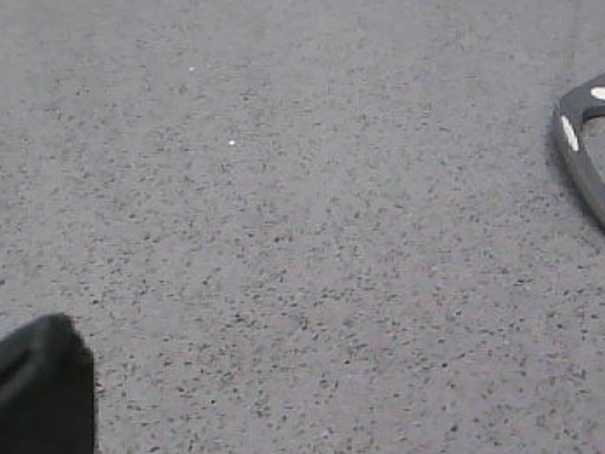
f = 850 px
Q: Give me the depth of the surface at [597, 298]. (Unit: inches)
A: About 14.9 inches
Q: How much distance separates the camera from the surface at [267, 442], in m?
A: About 0.327 metres
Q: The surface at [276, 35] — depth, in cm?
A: About 62.0 centimetres
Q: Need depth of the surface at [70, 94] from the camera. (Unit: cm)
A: About 55.8 centimetres
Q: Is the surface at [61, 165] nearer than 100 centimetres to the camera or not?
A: Yes
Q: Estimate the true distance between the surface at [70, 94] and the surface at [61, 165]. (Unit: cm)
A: About 8.5 centimetres
